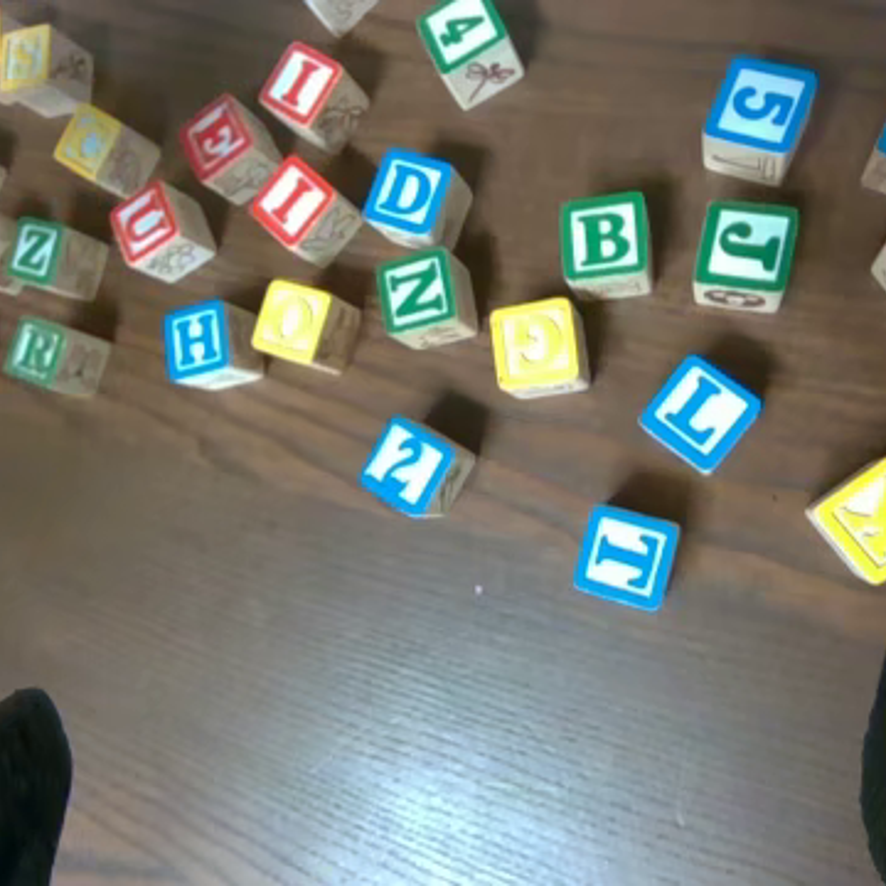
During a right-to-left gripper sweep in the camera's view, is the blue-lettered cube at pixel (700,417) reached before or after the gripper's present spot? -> Before
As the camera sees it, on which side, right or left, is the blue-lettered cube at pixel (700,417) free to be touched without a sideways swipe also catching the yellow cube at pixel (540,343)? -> Right
